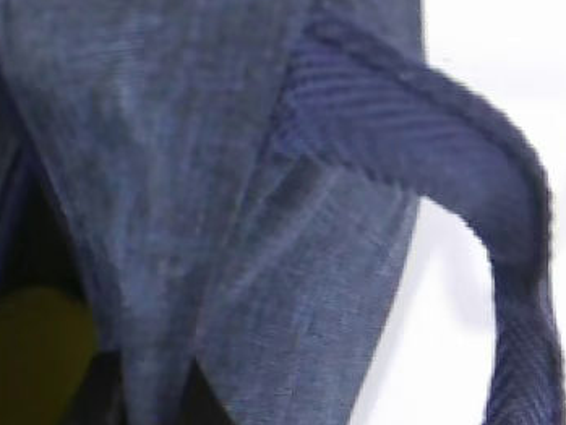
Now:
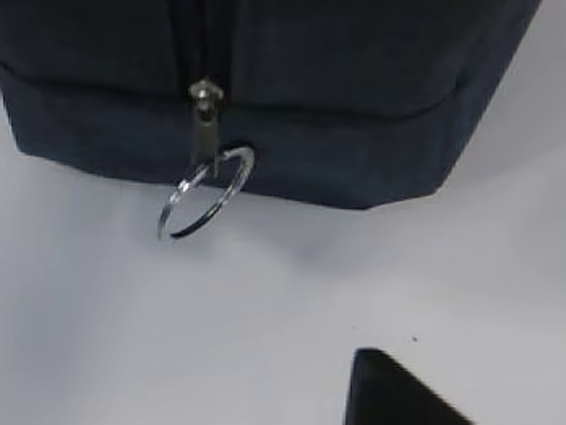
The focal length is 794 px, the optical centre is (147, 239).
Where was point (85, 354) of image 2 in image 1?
out of view
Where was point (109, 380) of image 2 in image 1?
out of view
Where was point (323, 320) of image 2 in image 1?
out of view
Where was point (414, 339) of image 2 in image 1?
out of view
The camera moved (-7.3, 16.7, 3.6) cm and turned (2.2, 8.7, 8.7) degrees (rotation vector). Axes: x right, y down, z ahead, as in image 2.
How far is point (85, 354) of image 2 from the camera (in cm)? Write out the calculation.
In image 1: out of view, so can't triangulate
Estimated depth ≈ 25.2 cm
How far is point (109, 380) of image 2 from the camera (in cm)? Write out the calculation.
In image 1: out of view, so can't triangulate
Estimated depth ≈ 24.9 cm
